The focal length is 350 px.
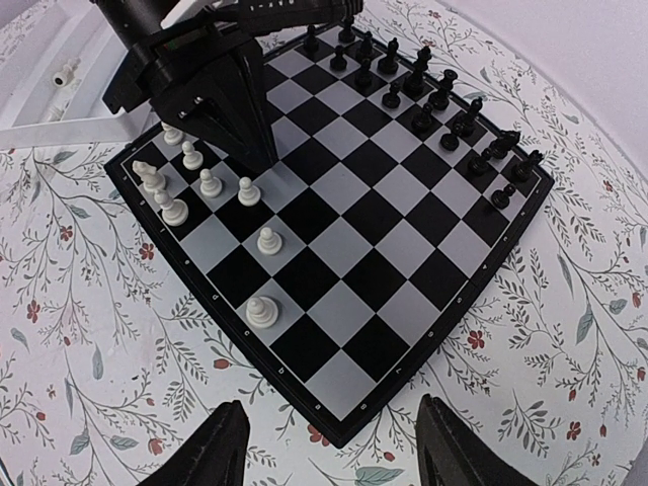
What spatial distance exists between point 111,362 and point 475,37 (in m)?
0.51

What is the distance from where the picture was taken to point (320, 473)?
7.50 inches

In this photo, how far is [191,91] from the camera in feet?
0.55

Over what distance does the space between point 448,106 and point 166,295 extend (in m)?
0.28

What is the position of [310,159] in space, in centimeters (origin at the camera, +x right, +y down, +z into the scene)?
(-1.1, -6.0, 25.2)

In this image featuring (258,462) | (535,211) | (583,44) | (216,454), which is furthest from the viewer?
(583,44)

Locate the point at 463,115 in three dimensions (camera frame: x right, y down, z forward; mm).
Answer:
(118, -106, 266)

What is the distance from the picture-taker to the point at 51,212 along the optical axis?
24.4cm

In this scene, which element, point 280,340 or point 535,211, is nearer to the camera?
point 280,340

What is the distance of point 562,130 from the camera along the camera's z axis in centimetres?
30.9

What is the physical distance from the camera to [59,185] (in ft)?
0.83

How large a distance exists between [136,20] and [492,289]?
297 millimetres

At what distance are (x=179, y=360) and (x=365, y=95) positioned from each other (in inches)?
10.05

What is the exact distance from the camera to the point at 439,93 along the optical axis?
0.890ft

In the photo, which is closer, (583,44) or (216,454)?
(216,454)

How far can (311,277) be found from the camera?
8.68 inches

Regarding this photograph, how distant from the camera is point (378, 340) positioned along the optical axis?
0.21 m

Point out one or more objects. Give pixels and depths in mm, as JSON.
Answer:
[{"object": "black chessmen", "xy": [446, 101], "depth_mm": 272}]
